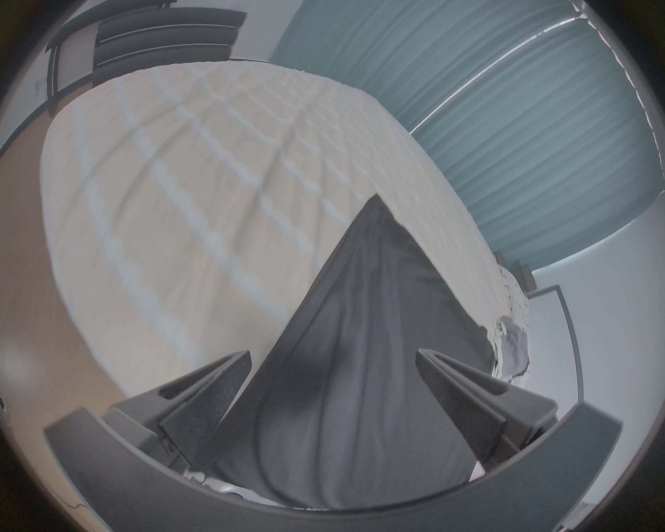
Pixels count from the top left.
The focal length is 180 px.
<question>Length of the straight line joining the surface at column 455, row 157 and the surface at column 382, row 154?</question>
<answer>117.9 centimetres</answer>
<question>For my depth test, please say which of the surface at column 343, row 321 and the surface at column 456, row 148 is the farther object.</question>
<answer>the surface at column 456, row 148</answer>
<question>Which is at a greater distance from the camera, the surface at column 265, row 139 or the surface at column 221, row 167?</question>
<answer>the surface at column 265, row 139</answer>
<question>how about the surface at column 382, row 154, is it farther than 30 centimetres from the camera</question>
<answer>yes</answer>
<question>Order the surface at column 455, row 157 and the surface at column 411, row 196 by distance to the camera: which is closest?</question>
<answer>the surface at column 411, row 196</answer>
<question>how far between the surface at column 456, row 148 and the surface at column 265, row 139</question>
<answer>152.3 centimetres</answer>
